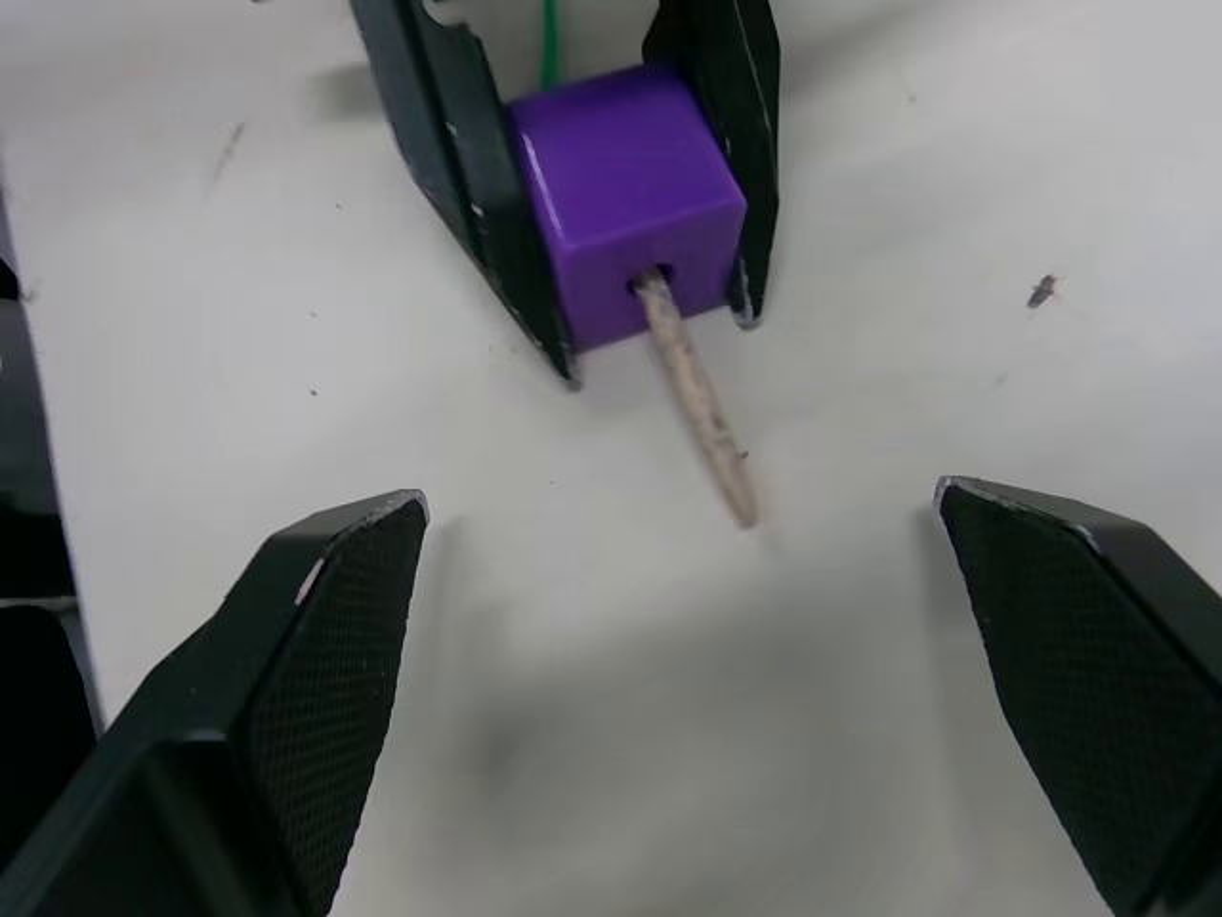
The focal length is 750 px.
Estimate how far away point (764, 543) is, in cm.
11.4
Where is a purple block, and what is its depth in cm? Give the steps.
Position in the image: (634, 190)
Edge pixels: (542, 228), (732, 174)
Size in pixels = √((732 − 542)² + (228 − 174)²) = 198 px
Physical size ≈ 2.8 cm
Depth = focal length × physical size / size in pixels = 750 × 2.8 / 198 = 10.6 cm
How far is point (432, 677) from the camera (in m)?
0.11
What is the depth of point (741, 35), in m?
0.11
